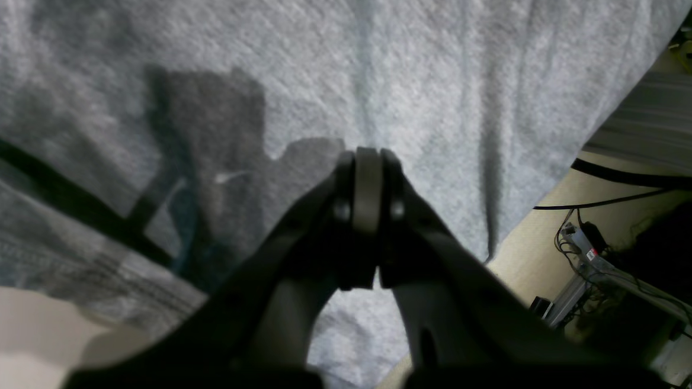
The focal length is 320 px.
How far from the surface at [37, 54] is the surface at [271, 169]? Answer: 85 mm
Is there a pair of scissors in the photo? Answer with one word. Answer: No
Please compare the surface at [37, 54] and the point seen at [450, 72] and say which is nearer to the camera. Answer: the surface at [37, 54]
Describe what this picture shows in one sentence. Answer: A black gripper is held over a large piece of grey fabric spread on a pale surface, with cables and some equipment visible at the right.
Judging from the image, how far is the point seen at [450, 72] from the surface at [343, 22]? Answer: 62 mm
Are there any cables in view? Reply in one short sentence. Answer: Yes, there are black cables on the right side.
